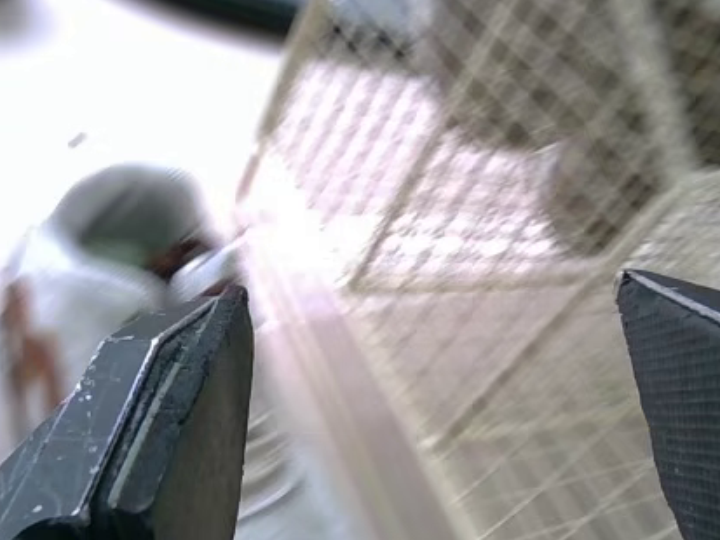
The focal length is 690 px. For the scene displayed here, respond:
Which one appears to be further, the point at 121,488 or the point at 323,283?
the point at 323,283

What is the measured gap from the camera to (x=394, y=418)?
254mm

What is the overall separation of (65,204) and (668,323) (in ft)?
0.532

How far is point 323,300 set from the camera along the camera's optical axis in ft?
0.930

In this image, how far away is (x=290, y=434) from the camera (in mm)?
233

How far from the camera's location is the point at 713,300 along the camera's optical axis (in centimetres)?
8.1

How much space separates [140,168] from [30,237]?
3.6 centimetres

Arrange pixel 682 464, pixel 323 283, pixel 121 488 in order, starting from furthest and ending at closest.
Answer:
pixel 323 283
pixel 682 464
pixel 121 488

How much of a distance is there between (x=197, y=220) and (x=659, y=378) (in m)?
0.148

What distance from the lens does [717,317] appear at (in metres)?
0.076

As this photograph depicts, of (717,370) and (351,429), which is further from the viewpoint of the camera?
(351,429)

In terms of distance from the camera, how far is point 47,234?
0.624ft

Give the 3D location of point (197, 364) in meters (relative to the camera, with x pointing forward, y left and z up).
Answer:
(0.074, 0.017, -0.010)

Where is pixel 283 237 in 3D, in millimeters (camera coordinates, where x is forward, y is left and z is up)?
(297, 32, 14)

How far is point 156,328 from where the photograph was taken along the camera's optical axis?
0.077m

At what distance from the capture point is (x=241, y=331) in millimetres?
92

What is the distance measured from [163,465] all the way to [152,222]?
14.9 cm

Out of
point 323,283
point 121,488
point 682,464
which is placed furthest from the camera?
point 323,283

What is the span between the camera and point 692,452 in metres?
0.080

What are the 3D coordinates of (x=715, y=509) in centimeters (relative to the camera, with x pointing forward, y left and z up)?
(7.5, -3.9, -2.6)

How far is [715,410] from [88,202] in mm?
169
